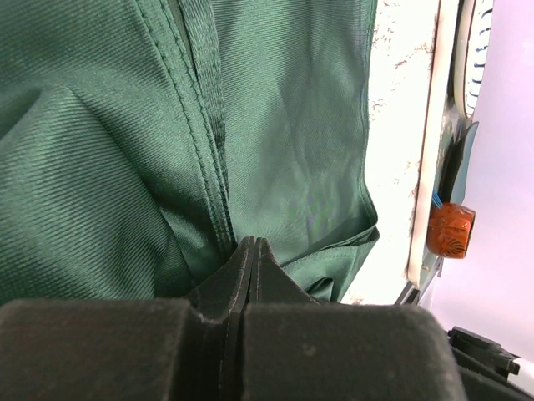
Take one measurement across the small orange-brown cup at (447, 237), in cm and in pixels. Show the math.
Physical size: about 7.9 cm
Edges: (444, 257), (454, 204)
Apparent size = sqrt((454 - 444)^2 + (257 - 204)^2) = 54 px
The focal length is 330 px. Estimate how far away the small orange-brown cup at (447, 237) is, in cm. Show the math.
Depth = focal length * physical size / apparent size = 330 * 7.9 / 54 = 48.3 cm
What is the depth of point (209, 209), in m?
0.117
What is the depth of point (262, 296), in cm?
8.3
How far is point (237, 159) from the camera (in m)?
0.139
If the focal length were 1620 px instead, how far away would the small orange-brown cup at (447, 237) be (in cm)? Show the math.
Depth = focal length * physical size / apparent size = 1620 * 7.9 / 54 = 237.0 cm
